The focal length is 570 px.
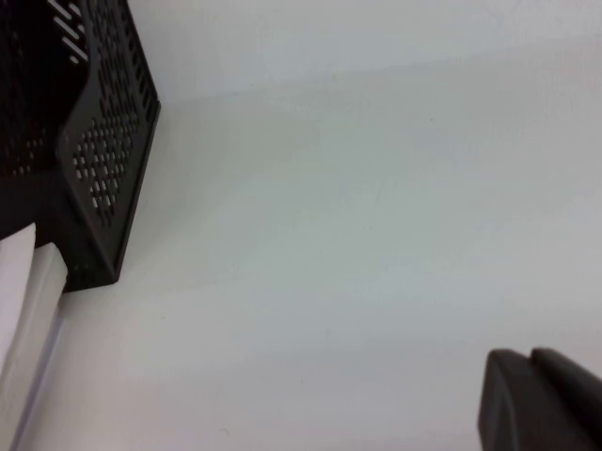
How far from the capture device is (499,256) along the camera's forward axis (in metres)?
0.364

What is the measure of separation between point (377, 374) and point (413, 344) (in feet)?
0.093

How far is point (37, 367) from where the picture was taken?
0.331 metres

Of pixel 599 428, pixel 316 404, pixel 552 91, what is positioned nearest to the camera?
pixel 599 428

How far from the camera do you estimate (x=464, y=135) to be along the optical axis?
473mm

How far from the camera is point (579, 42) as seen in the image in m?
0.573

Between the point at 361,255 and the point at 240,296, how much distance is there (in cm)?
8.5

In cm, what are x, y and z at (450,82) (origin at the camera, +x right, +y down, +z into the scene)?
(14.3, -14.7, 54.3)

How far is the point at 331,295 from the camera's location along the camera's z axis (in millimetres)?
354

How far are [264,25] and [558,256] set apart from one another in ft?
1.144

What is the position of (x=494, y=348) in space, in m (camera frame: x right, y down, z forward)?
(0.106, 0.060, 0.313)

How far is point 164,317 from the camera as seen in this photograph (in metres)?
0.358

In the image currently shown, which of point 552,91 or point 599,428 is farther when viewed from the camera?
point 552,91

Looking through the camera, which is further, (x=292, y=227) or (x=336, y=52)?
(x=336, y=52)

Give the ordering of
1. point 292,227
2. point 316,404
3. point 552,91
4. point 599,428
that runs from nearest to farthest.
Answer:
point 599,428
point 316,404
point 292,227
point 552,91

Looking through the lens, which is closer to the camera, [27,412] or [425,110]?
[27,412]

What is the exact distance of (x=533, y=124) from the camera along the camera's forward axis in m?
0.472

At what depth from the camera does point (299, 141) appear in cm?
49.9

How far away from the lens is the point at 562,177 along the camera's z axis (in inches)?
16.41

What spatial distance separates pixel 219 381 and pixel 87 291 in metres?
0.127

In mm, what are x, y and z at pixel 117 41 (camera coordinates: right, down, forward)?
(-150, -162, 474)

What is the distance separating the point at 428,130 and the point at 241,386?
283mm

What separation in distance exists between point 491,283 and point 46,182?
10.58 inches
